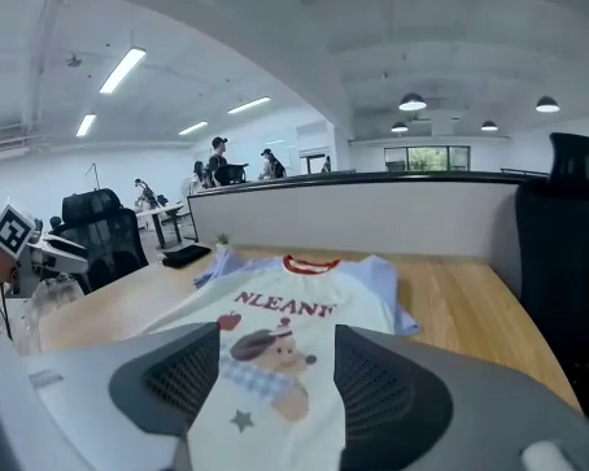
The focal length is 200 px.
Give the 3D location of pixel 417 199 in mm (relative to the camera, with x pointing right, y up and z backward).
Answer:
(381, 110, -556)

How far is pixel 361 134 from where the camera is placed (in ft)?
19.19

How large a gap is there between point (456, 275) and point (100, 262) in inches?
61.36

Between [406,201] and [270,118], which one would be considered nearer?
[406,201]

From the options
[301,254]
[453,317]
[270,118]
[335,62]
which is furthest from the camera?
[270,118]

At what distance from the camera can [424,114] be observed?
4.70m

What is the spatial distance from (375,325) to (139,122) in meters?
6.76

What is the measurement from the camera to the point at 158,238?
133.49 inches

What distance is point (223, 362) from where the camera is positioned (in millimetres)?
287

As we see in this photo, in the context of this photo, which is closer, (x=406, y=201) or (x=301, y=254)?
(x=406, y=201)

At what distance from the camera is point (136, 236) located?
1.02 meters

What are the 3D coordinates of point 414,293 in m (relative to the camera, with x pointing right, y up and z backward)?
(0.283, -0.137, -0.420)

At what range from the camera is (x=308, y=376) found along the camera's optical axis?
26.0cm

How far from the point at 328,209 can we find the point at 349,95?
18.480 feet

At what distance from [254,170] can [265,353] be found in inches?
229.09

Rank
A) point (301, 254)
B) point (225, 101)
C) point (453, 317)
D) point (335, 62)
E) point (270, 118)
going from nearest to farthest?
point (453, 317), point (301, 254), point (335, 62), point (225, 101), point (270, 118)

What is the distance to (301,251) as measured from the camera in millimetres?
741

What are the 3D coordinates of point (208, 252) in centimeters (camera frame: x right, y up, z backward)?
(-37.6, -7.5, -80.7)

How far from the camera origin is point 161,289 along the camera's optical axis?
0.52 m

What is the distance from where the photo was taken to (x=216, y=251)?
2.665ft

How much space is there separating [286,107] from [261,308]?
18.348ft

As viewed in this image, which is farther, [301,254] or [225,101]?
[225,101]

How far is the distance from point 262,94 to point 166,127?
3190 millimetres
